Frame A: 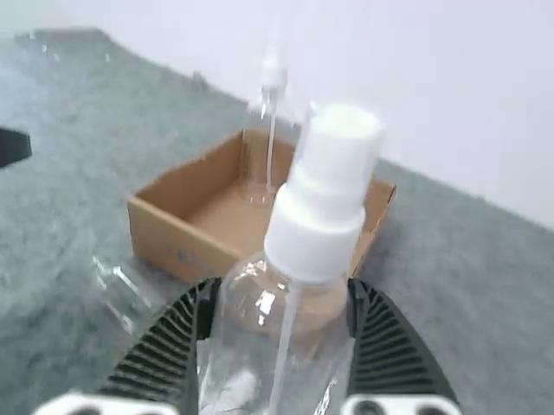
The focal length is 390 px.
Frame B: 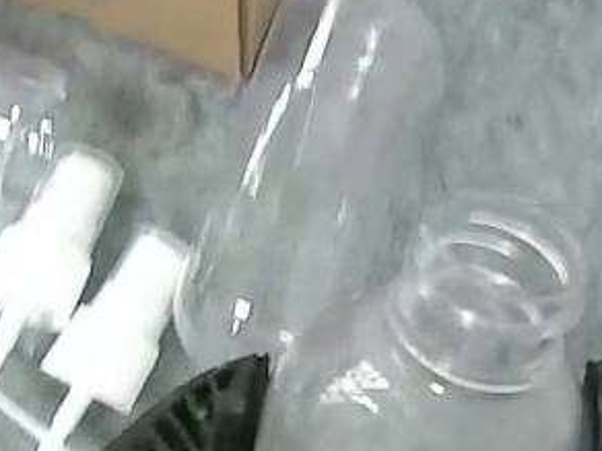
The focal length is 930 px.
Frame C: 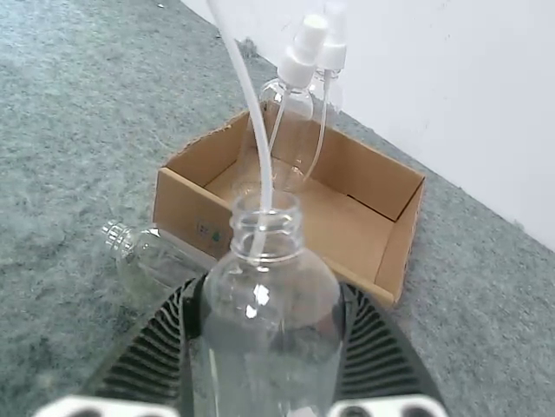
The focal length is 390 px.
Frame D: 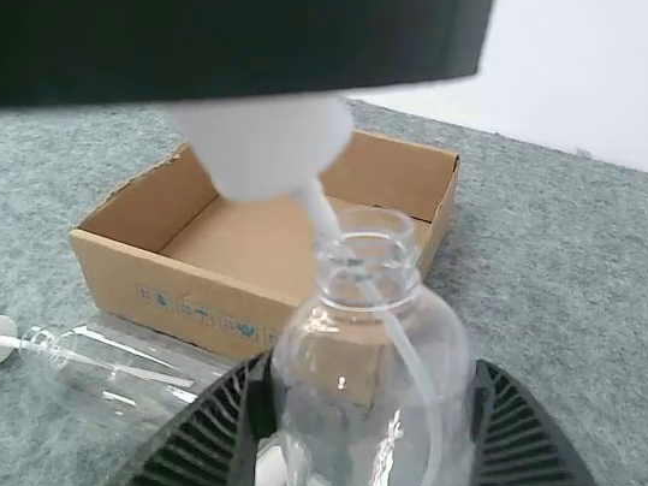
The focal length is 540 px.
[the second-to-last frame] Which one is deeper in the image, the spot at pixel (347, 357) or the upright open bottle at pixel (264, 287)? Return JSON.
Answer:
{"estimate": "upright open bottle at pixel (264, 287)"}
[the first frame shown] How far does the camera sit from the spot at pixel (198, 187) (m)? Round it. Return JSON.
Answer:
{"estimate_m": 0.34}
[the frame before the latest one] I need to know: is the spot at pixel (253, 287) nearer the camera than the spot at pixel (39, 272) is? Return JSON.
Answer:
{"estimate": true}
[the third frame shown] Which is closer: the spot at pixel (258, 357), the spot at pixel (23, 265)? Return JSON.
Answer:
{"estimate": "spot at pixel (258, 357)"}
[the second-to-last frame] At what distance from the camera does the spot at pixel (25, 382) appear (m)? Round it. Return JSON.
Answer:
{"estimate_m": 0.18}
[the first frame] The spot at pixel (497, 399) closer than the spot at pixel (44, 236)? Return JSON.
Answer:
{"estimate": true}
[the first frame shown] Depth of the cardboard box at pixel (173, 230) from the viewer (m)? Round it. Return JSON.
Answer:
{"estimate_m": 0.25}
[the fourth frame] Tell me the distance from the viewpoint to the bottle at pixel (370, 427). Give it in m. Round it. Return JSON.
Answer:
{"estimate_m": 0.11}
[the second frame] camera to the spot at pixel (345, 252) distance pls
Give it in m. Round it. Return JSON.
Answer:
{"estimate_m": 0.25}
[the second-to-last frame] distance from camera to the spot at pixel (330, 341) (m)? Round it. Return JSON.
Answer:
{"estimate_m": 0.12}
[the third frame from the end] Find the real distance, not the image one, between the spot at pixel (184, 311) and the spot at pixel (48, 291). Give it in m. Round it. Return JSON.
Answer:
{"estimate_m": 0.03}
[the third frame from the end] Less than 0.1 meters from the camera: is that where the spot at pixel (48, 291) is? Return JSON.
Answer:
{"estimate": false}
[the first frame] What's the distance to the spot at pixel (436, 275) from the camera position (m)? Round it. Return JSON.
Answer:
{"estimate_m": 0.31}
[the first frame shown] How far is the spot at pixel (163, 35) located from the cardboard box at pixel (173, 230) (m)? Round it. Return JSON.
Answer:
{"estimate_m": 0.45}
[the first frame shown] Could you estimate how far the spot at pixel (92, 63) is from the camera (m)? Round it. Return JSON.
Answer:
{"estimate_m": 0.57}
